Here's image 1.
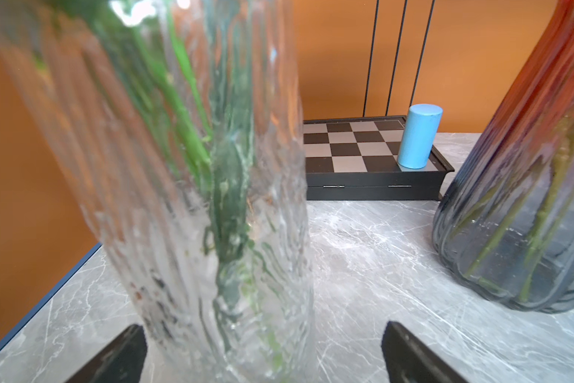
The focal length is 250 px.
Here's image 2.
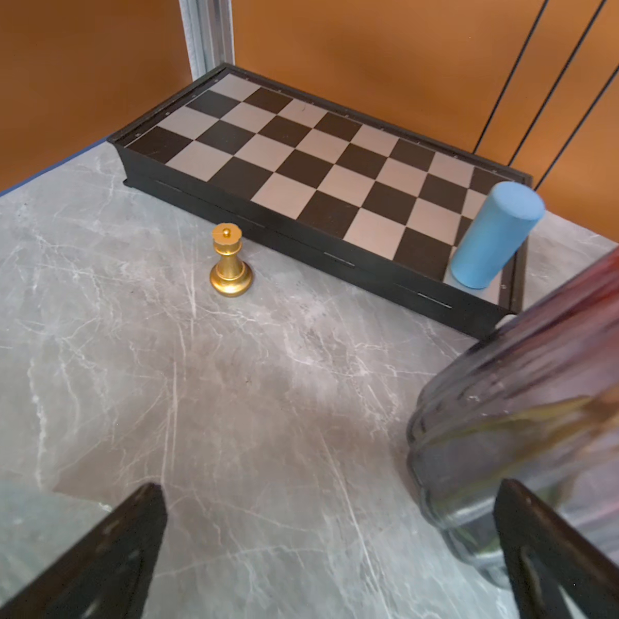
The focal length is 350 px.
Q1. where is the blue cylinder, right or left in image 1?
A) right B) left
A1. A

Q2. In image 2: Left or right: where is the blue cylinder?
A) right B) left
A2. A

